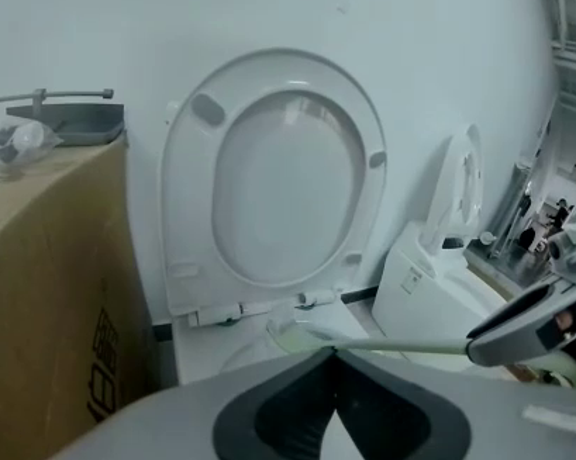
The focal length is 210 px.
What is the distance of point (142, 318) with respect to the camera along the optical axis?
51.9cm

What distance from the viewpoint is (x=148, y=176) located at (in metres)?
0.446

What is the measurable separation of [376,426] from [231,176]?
0.947ft

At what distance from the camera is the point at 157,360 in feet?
1.878

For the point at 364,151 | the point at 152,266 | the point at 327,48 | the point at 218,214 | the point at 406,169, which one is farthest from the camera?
the point at 406,169

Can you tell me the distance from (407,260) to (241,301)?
28.23 inches

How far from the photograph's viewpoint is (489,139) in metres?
0.902

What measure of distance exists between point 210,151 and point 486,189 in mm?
1844

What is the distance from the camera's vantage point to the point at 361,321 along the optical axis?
976 millimetres

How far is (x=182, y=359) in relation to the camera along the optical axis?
0.957ft

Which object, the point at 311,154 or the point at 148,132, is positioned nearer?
the point at 311,154

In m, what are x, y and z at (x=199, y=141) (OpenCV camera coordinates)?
(-0.103, -0.101, 0.235)

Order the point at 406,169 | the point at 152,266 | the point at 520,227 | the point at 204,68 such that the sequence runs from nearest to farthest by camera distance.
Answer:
1. the point at 204,68
2. the point at 152,266
3. the point at 406,169
4. the point at 520,227

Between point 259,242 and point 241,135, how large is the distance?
161mm

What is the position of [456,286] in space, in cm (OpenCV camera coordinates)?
(66.5, 22.1, 66.2)

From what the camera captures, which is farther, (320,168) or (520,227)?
(520,227)

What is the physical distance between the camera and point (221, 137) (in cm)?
24.1

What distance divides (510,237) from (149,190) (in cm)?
280.5

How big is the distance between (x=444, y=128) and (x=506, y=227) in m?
1.683

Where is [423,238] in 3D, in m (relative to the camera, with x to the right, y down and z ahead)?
(0.541, 0.029, 0.746)

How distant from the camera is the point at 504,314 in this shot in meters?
0.128

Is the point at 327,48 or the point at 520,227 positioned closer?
the point at 327,48

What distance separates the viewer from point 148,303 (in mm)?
588
